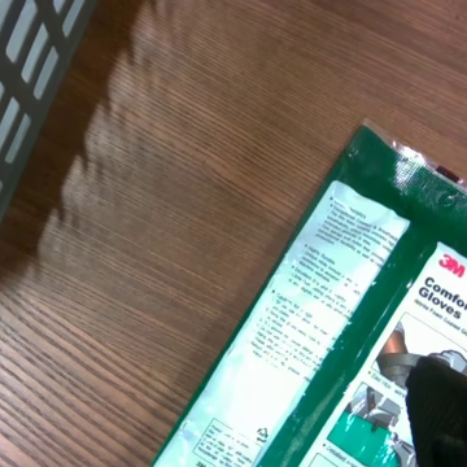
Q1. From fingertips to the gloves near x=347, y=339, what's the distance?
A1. 6.8 in away.

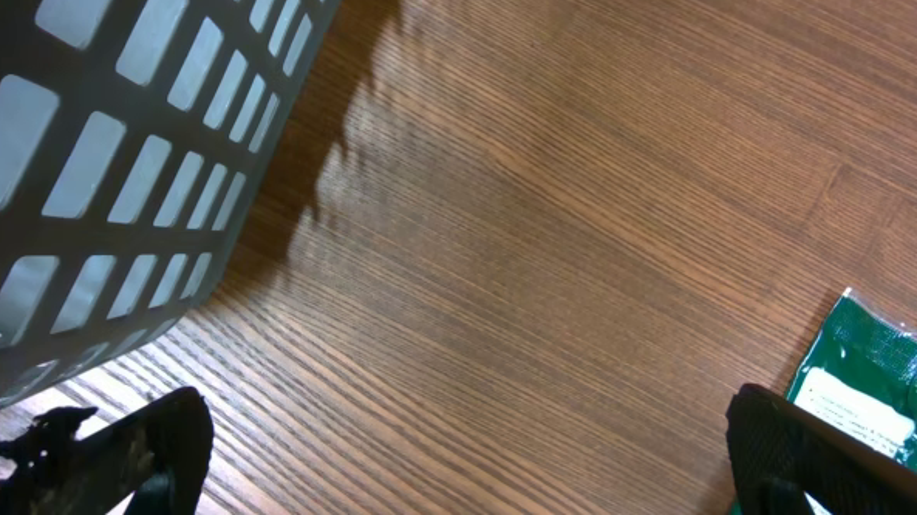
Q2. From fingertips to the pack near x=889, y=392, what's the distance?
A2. 10.8 in away.

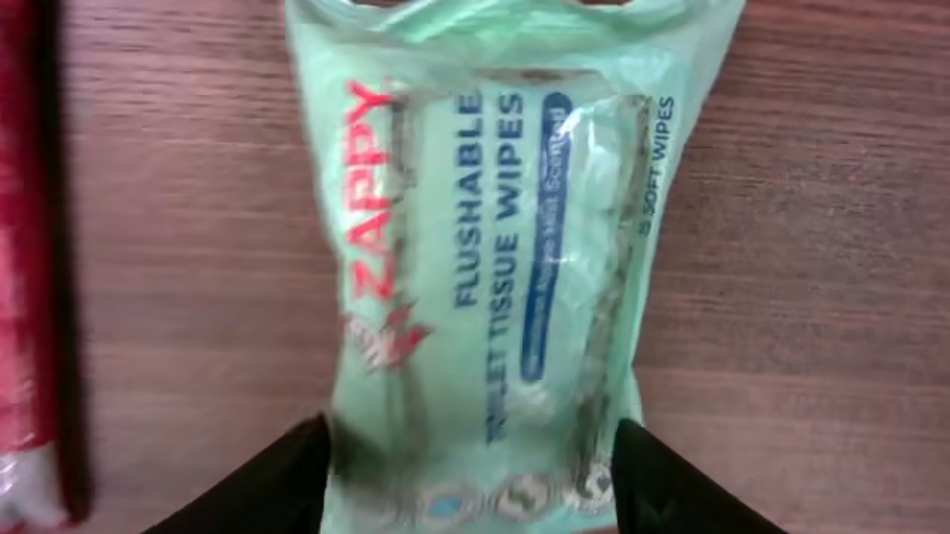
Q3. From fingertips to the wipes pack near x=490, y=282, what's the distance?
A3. 1.4 in away.

